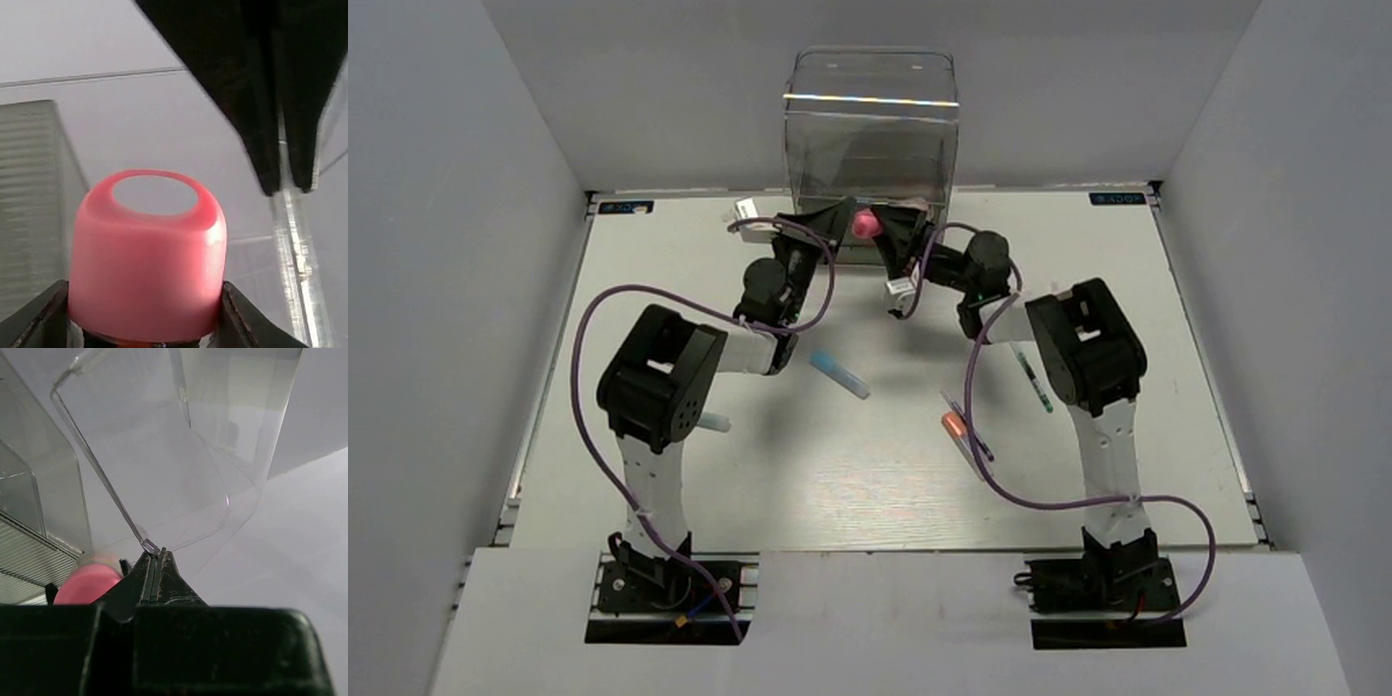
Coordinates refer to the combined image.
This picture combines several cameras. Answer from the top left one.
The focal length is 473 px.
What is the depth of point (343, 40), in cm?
10.1
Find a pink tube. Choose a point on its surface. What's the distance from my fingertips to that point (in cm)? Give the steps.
Where the fingertips would meet: pixel (142, 291), depth: about 14.9 cm
Pink tube: pixel (148, 256), depth: about 10.8 cm
Forward = object depth - fingertip depth = 10.8 - 14.9 = -4.1 cm
Right of the fingertips: about 0.3 cm
Down from the fingertips: about -1.3 cm
Straight-line distance = sqrt(forward^2 + right^2 + down^2) = sqrt((-4.1)^2 + 0.3^2 + (-1.3)^2) = 4.3 cm
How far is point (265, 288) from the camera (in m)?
0.404
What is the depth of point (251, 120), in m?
0.120
